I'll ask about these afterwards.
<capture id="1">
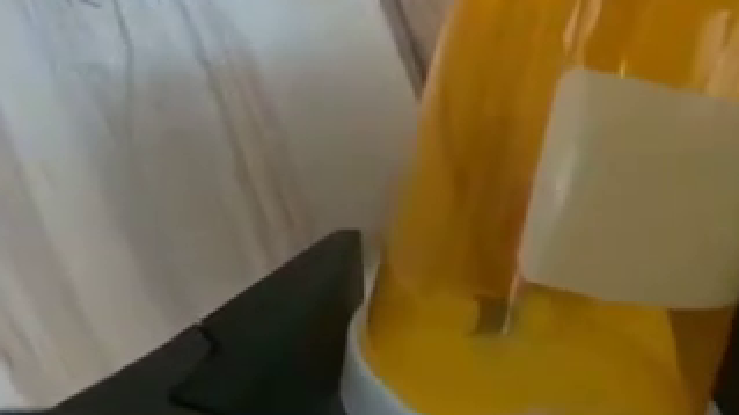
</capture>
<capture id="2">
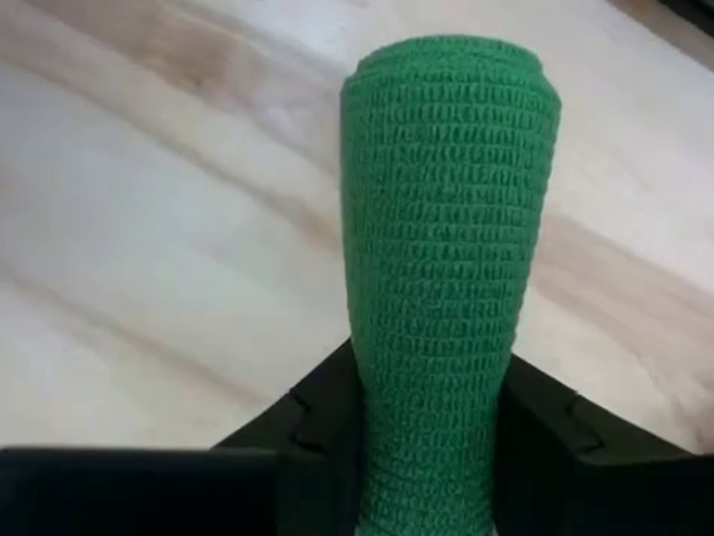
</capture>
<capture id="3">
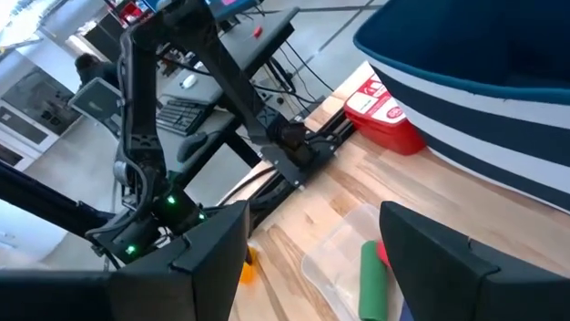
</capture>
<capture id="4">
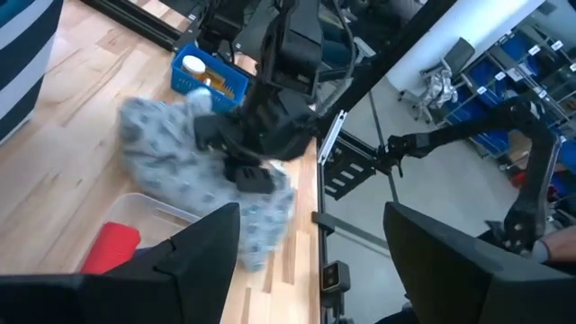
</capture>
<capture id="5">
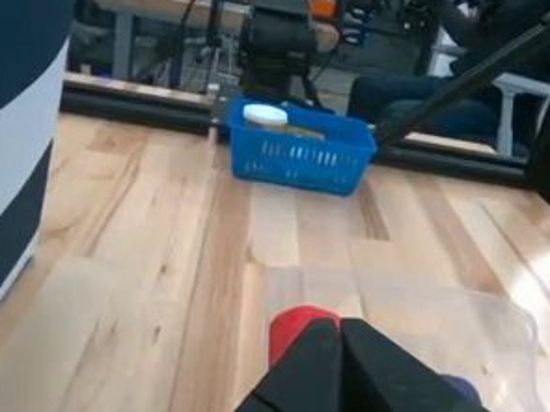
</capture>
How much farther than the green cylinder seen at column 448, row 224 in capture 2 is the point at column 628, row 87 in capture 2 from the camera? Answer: 86 mm
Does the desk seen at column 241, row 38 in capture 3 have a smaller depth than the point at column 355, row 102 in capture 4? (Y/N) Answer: N
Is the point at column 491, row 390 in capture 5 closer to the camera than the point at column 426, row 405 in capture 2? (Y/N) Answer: N
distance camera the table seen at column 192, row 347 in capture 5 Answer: 364 mm
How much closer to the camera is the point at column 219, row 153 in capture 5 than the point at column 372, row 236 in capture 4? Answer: 1453 mm
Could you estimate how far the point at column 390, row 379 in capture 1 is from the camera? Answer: 83 mm
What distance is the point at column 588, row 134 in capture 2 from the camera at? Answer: 157 mm
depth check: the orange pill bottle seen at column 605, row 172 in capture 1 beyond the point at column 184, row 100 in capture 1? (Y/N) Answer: N
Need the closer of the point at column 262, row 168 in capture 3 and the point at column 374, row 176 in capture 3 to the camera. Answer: The point at column 374, row 176 in capture 3
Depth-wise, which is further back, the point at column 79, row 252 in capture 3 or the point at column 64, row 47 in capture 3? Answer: The point at column 64, row 47 in capture 3
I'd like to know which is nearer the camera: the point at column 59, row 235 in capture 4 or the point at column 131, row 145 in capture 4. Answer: The point at column 59, row 235 in capture 4
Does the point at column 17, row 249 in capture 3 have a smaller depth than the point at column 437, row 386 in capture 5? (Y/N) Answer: N
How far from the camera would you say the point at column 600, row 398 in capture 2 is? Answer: 174 mm
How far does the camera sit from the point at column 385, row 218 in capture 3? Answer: 101 mm
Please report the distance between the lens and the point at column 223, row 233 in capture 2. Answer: 164 mm
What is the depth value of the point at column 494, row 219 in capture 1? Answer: 77 mm
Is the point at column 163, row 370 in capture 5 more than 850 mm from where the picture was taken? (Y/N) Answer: N
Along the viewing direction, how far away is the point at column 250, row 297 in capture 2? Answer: 167 mm
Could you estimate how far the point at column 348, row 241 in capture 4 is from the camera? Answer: 1962 mm
